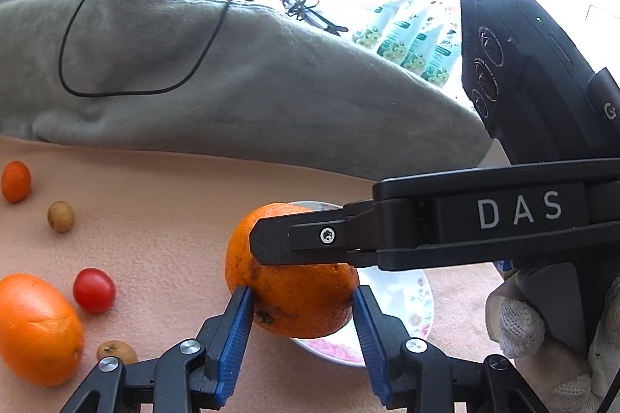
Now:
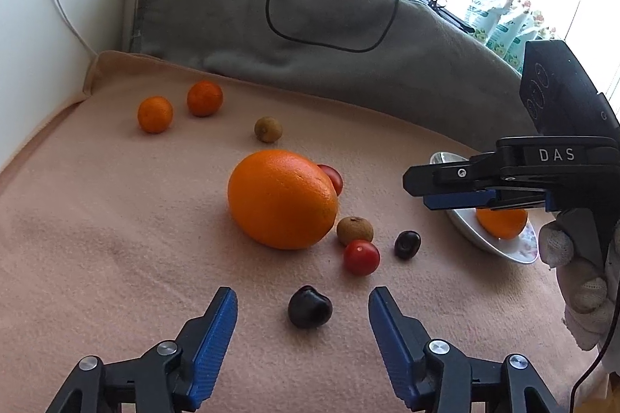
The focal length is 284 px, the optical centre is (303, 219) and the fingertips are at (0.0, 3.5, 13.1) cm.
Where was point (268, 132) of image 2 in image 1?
[55, 223]
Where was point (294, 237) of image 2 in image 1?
[38, 376]
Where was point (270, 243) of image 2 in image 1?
[27, 377]
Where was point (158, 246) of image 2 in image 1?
out of view
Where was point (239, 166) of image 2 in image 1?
out of view
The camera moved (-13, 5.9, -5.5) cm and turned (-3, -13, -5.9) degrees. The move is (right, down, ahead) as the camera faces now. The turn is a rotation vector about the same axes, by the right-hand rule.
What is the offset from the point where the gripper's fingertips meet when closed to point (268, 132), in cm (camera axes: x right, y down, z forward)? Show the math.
Same point in image 1: (55, 223)
Lens distortion: too large to triangulate
Depth by eye ≈ 26.8 cm
Right of the camera ≈ -3.4 cm
Down from the camera ≈ -8.6 cm
Offset = (right, down, depth) - fingertips = (-3.4, -8.6, 26.8) - (0.0, 3.5, 13.1) = (-3.4, -12.1, 13.7) cm
Between the fingers? no
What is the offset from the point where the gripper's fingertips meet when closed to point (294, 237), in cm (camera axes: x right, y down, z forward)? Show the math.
Same point in image 1: (38, 376)
Lens distortion: too large to triangulate
Depth by eye ≈ 17.6 cm
Right of the camera = (x - centre x) · depth / focal length = (294 - 303) · 17.6 / 284 = -0.6 cm
Down from the camera = (y - centre y) · depth / focal length = (237 - 219) · 17.6 / 284 = 1.1 cm
Offset = (right, down, depth) - fingertips = (-0.6, 1.1, 17.6) - (0.0, 3.5, 13.1) = (-0.6, -2.4, 4.5) cm
Between the fingers? no
